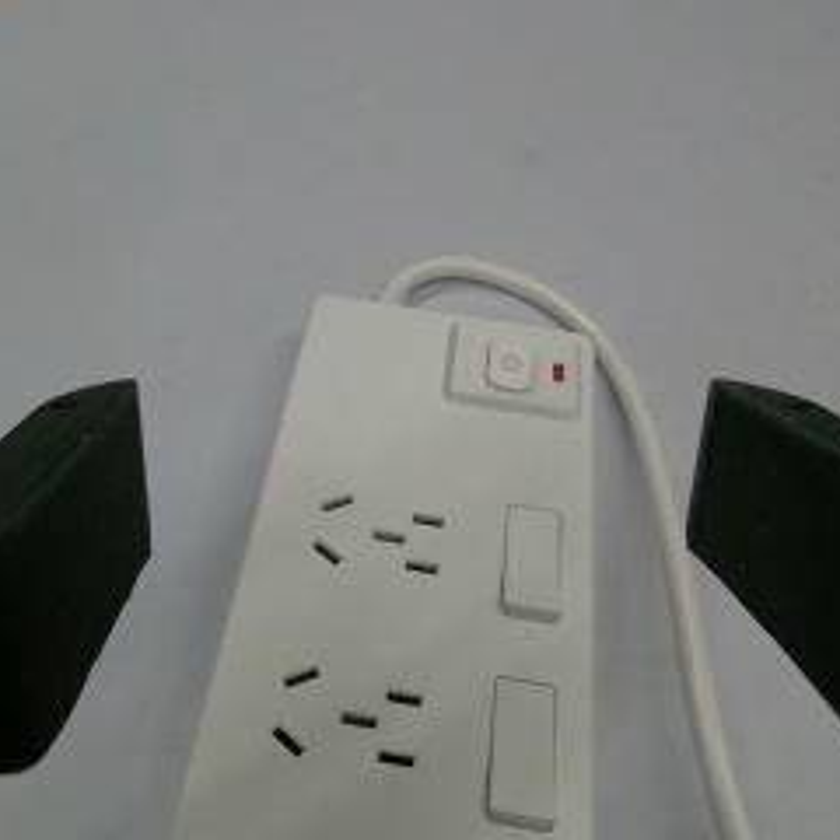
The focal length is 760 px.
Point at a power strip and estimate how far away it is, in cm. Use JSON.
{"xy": [400, 719], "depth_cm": 16.6}
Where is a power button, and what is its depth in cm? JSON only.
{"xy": [512, 355], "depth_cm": 22.1}
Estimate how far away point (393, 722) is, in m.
0.166
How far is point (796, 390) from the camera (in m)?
0.252
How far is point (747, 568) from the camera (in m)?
0.096
